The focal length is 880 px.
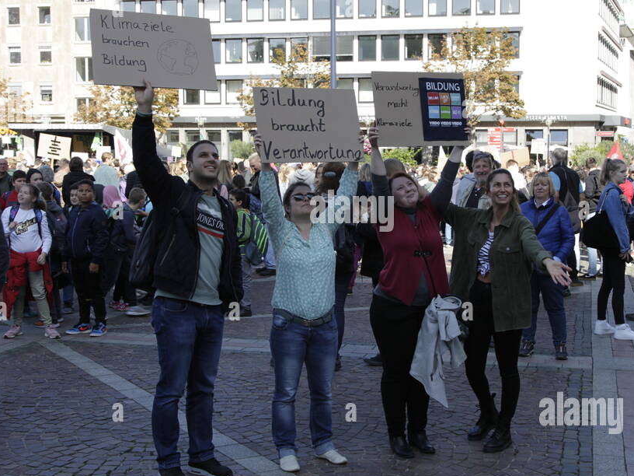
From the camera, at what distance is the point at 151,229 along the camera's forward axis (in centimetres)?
521

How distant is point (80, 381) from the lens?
26.2ft

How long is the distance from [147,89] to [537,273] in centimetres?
521

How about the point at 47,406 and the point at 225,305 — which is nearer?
the point at 225,305

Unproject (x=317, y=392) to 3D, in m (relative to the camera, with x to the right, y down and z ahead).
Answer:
(0.00, 1.02, 5.80)

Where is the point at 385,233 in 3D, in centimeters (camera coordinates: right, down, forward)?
(46, -3, 582)

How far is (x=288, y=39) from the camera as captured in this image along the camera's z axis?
215 ft

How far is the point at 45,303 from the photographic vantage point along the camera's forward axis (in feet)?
33.0

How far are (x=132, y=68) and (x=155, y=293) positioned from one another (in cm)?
139

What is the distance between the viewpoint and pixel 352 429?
6535 mm

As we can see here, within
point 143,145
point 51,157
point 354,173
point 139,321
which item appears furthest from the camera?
point 51,157

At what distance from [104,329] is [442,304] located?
583cm

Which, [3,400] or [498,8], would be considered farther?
[498,8]

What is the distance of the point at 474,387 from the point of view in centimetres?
613

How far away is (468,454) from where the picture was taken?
232 inches

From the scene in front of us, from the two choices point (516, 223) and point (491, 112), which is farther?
point (491, 112)

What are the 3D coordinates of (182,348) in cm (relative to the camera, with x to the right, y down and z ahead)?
(-79, 65, 520)

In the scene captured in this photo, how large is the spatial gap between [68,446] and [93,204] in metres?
4.87

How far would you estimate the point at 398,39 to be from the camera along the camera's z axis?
208ft

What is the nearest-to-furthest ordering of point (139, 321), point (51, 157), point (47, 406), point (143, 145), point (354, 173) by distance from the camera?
point (143, 145)
point (354, 173)
point (47, 406)
point (139, 321)
point (51, 157)

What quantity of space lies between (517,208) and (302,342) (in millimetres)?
1832

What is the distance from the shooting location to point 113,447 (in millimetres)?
6069

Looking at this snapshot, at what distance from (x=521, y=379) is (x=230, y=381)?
2.67m
